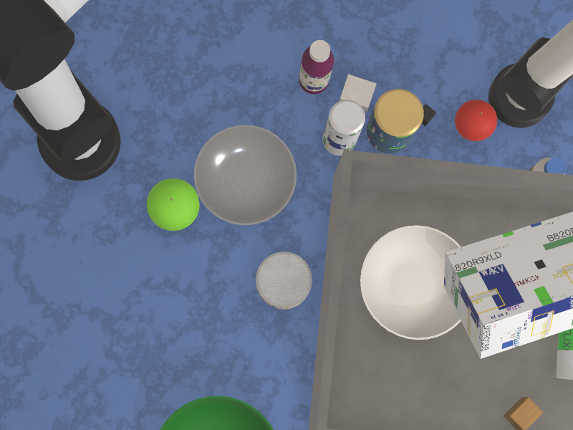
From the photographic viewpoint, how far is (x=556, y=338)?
1.585 metres

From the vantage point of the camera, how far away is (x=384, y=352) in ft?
5.153

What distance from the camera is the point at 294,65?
1654 millimetres

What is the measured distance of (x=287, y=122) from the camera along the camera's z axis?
1.636m

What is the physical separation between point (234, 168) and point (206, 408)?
14.70 inches

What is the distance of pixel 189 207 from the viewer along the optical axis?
1.538 metres

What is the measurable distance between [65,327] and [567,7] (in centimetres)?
95.5

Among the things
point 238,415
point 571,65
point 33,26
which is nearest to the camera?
point 33,26

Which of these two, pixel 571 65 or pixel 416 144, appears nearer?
pixel 571 65

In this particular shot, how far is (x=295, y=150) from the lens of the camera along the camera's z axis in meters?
1.628

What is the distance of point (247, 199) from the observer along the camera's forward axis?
160.5 cm

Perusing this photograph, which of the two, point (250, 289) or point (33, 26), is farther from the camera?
point (250, 289)

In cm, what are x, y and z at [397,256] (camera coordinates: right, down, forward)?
(17.1, 6.4, 159.1)

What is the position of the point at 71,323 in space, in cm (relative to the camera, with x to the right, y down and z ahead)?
(-32.5, 16.4, 156.2)

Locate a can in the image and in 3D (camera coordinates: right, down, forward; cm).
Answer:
[343, 127], at (8.3, -12.8, 149.9)

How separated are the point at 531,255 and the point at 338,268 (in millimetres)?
266

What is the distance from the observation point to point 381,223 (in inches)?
63.31

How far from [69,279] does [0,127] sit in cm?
26.7
